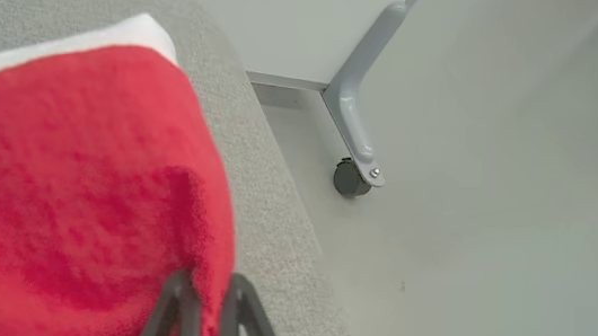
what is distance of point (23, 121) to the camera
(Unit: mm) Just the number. 105
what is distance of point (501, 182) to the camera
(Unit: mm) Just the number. 1274
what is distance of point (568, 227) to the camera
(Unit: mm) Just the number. 1358
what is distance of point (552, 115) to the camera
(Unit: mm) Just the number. 1669
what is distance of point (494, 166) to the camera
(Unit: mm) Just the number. 1302
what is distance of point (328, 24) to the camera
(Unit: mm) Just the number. 834
